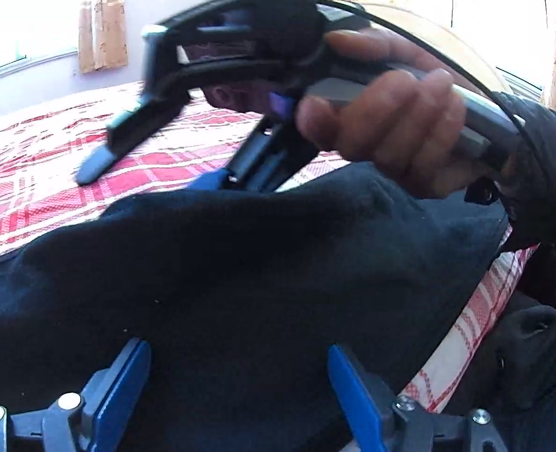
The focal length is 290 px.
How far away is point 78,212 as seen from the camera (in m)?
0.163

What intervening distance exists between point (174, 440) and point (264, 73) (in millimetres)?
146

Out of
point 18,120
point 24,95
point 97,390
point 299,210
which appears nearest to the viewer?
point 97,390

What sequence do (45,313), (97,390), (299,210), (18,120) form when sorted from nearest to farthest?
(97,390) < (45,313) < (299,210) < (18,120)

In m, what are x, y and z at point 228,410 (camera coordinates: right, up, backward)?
(-0.016, -0.066, -0.086)

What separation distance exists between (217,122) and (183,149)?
0.415ft

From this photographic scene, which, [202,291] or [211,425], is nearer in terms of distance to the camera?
[211,425]

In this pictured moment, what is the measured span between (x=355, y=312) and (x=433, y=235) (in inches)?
4.23

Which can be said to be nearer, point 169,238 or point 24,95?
point 169,238

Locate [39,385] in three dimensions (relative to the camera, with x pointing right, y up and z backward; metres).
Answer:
(-0.092, -0.059, -0.068)

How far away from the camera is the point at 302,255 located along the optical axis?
147mm

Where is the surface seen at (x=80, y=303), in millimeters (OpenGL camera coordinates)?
(-82, -30, -96)

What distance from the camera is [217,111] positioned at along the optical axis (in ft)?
1.498

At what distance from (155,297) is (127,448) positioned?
0.211 feet

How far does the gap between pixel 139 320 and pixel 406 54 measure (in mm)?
176

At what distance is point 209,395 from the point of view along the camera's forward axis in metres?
0.090

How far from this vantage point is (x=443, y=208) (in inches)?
8.93

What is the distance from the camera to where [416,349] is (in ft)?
0.383

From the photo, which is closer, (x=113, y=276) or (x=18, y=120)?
(x=113, y=276)

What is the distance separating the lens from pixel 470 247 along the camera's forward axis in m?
0.188

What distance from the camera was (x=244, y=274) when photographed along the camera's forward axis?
0.436 ft

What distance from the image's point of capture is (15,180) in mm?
206

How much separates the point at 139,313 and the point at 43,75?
236.1cm
